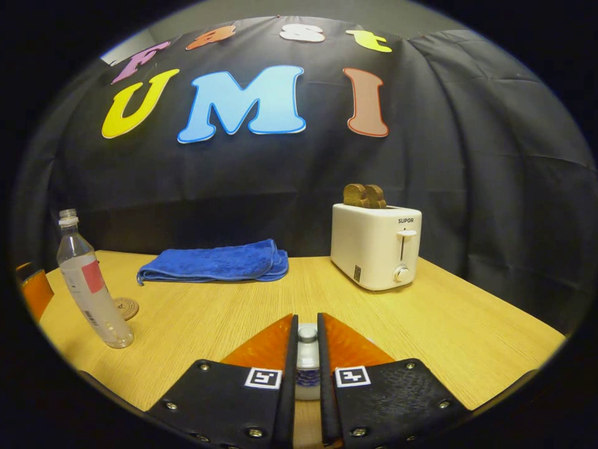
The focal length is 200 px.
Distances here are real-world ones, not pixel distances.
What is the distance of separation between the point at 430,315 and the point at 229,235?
0.502 m

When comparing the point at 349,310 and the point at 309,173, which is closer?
the point at 349,310

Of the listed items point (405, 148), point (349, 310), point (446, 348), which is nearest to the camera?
point (446, 348)

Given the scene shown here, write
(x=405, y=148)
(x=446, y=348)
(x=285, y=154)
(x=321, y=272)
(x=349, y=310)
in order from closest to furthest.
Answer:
(x=446, y=348)
(x=349, y=310)
(x=321, y=272)
(x=285, y=154)
(x=405, y=148)

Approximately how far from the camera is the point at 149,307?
24.9cm

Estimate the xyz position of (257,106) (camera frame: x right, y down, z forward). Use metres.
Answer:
(-0.117, -0.372, 0.455)

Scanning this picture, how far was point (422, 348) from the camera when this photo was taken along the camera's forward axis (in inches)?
6.47

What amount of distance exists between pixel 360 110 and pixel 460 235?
54.7 cm

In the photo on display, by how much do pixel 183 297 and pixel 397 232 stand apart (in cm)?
40.6

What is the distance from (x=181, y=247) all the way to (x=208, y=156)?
11.81 inches

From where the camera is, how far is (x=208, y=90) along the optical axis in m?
0.420

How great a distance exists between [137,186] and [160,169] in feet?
0.332

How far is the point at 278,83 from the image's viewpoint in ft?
1.479

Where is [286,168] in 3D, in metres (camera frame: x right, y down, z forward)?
(-0.032, -0.164, 0.499)

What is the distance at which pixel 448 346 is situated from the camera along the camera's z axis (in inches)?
5.91

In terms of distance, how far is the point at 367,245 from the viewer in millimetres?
325

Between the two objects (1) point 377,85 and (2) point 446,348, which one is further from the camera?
(1) point 377,85

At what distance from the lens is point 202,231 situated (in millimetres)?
504

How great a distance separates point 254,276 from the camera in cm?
38.9

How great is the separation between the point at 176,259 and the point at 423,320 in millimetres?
533

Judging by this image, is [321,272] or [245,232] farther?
[245,232]

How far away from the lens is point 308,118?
48.3 cm

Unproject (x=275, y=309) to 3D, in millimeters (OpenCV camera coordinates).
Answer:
(-39, 153, 290)
